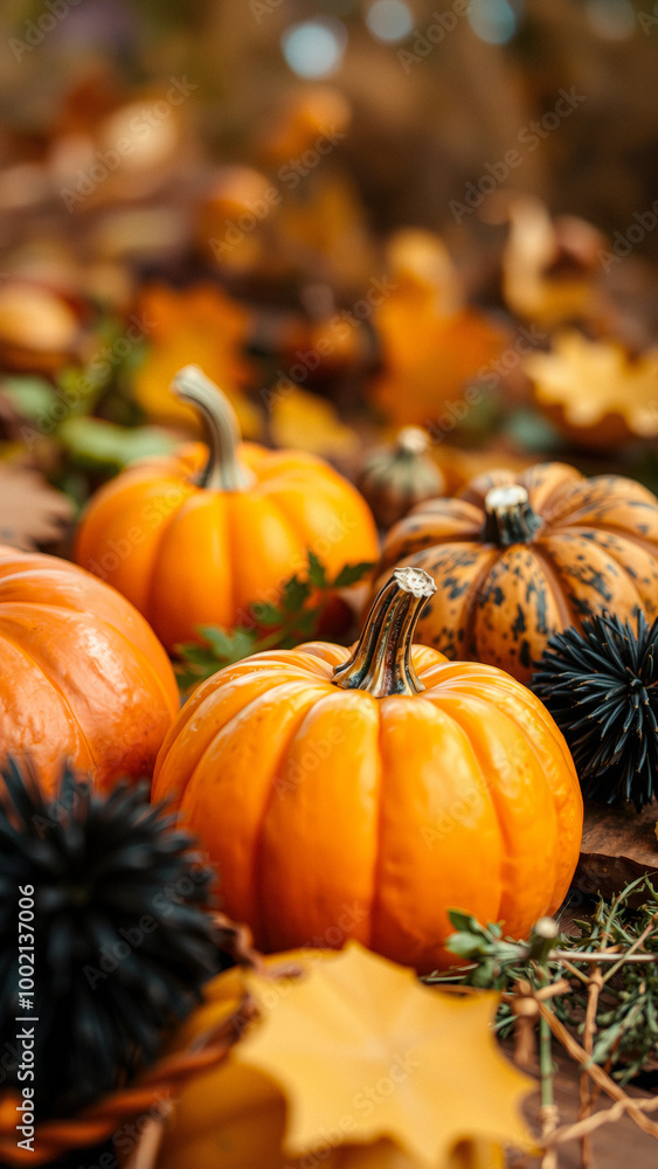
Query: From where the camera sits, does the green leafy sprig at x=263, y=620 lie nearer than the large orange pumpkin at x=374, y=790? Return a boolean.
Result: false
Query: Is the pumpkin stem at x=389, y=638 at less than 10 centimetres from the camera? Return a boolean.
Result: false
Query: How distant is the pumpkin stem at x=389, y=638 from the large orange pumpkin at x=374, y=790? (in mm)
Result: 38 millimetres
